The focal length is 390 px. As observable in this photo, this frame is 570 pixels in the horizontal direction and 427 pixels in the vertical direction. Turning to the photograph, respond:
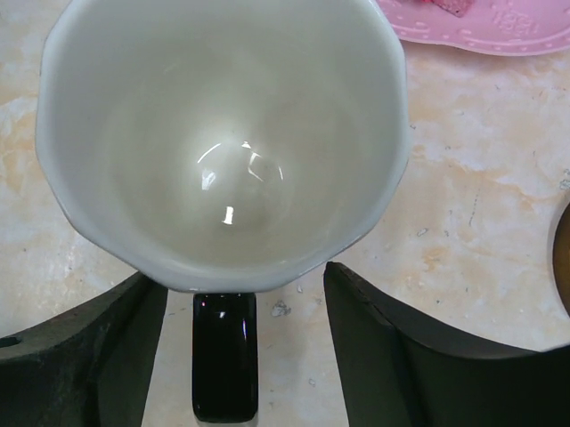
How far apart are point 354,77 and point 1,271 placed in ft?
0.636

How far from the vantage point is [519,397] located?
0.162 feet

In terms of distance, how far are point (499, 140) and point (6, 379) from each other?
0.239 meters

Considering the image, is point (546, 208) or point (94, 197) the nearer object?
point (94, 197)

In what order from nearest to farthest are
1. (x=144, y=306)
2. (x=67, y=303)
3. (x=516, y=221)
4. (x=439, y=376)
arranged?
1. (x=439, y=376)
2. (x=144, y=306)
3. (x=67, y=303)
4. (x=516, y=221)

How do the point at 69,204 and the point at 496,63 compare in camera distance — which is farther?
the point at 496,63

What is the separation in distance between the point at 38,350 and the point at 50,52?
0.203ft

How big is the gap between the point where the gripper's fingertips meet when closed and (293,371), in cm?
7.3

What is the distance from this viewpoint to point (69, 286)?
186 millimetres

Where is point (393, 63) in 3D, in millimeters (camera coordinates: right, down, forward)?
(25, -34, 90)

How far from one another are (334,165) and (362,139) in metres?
0.017

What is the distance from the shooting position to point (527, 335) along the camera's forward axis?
0.204m

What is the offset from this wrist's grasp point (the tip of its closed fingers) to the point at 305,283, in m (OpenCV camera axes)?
(0.025, 0.014, 0.049)

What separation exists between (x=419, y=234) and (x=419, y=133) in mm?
55

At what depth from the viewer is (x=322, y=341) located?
19.4cm

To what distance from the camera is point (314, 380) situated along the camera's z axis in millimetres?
191

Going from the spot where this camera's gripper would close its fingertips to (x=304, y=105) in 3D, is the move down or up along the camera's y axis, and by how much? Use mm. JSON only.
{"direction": "up", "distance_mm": 55}

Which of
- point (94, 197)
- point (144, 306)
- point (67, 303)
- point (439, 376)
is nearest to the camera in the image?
point (439, 376)

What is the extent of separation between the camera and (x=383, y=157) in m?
0.092

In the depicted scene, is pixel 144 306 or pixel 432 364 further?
pixel 144 306

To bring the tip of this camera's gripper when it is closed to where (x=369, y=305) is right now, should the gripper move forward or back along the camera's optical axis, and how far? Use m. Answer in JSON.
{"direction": "back", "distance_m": 0.048}

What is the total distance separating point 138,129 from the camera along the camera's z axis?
0.110 m

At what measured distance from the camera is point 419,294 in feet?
0.663

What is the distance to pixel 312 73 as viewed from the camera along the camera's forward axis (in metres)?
0.110

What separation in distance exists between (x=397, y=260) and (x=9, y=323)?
199 millimetres

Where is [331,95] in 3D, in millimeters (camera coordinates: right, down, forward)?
(13, -33, 110)

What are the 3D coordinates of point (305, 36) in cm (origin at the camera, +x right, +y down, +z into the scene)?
(0.5, -4.7, 10.2)
